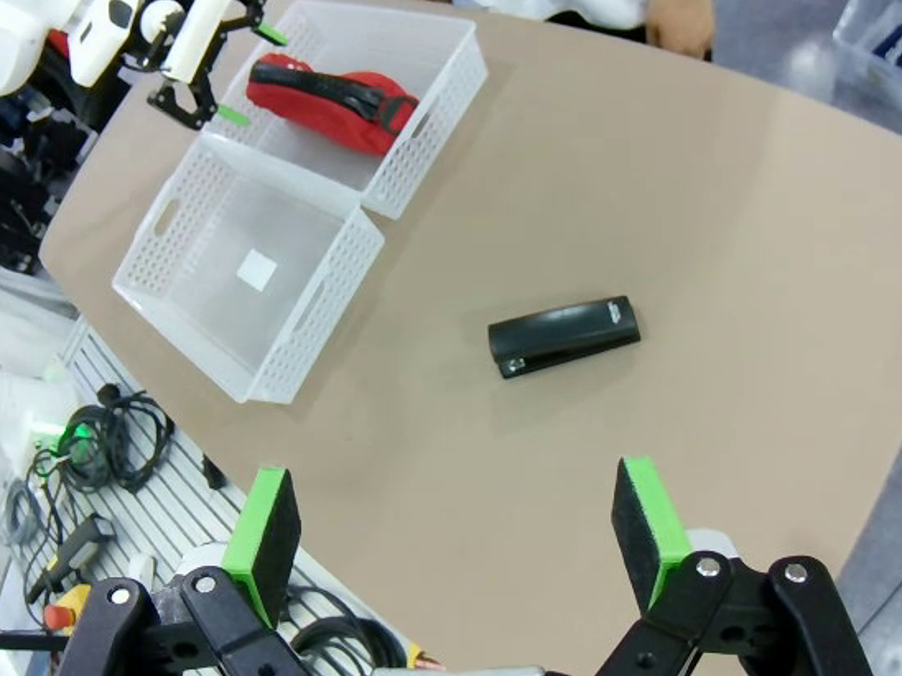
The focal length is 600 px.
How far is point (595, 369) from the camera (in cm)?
47.2
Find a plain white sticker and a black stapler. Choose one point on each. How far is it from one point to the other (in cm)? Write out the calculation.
Plain white sticker: pixel (257, 267), depth ≈ 65.1 cm
Black stapler: pixel (529, 344), depth ≈ 45.5 cm
Offset across the image ≈ 28.6 cm
Depth offset = 65.1 - 45.5 = 19.6 cm
Total distance = √(offset across the image² + depth offset²) = √(28.6² + 19.6²) = 34.7 cm
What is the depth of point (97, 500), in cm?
83.4
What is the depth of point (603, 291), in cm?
49.0
